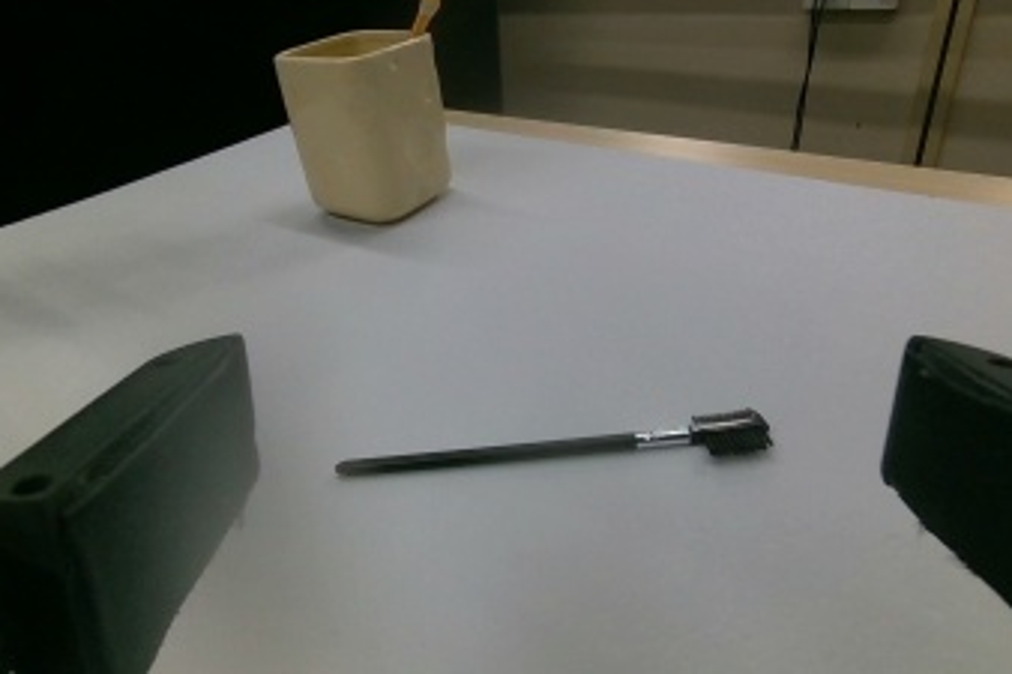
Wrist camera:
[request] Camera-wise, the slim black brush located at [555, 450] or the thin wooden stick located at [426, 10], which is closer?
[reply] Closer: the slim black brush
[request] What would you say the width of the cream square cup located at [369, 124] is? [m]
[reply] Just about 0.097 m.
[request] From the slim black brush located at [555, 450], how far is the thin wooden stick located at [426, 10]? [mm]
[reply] approx 310 mm
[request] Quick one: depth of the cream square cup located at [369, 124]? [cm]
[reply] It's roughly 40.0 cm from the lens.
